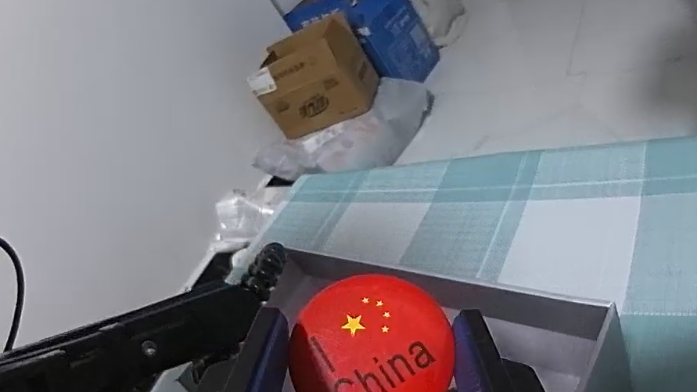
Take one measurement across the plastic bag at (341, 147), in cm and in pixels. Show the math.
True size ~ 43.2 cm
Edges: (288, 178), (430, 96)
Size in pixels = sqrt((430 - 288)**2 + (178 - 96)**2) = 164 px
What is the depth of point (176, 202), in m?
1.117
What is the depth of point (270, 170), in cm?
127.3
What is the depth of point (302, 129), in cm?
124.3
